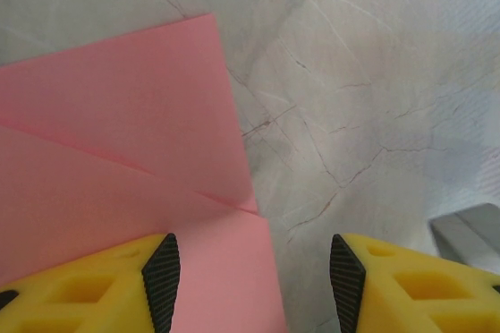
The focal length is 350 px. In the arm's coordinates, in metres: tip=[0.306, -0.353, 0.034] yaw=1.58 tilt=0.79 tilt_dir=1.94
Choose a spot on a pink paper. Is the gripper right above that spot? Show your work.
Pink paper: pixel (140, 100)
Going straight down, the gripper lands at: (214, 229)
Gap right in the picture ≈ -0.021 m
Gap up in the picture ≈ 0.041 m
Picture right, in the arm's axes = (cos(yaw), sin(yaw)) = (cos(1.58), sin(1.58)) = (-0.009, 1.000)
Picture up, in the arm's axes = (-sin(yaw), cos(yaw)) = (-1.000, -0.009)
Move = gap right · picture right + gap up · picture up = -0.021 · (-0.009, 1.000) + 0.041 · (-1.000, -0.009) = (-0.041, -0.021) m
New position = tip + move = (0.306, -0.353) + (-0.041, -0.021) = (0.265, -0.374) m
Distance to move = √((-0.041)² + (-0.021)²) = 0.046 m
Lined up (within 0.02 m)? 0.046 ≥ 0.02, so no
